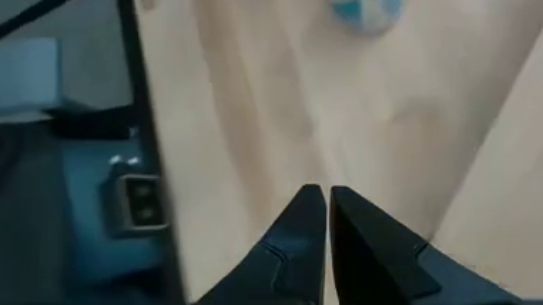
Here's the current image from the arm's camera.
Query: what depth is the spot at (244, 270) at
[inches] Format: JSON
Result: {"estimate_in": 3}
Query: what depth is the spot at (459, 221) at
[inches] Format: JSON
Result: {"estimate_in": 10}
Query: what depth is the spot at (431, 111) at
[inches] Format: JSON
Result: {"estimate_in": 12}
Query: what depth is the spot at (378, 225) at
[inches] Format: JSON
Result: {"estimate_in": 3}
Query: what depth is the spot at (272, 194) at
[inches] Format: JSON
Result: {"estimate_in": 14}
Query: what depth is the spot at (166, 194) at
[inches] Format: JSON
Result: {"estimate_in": 16}
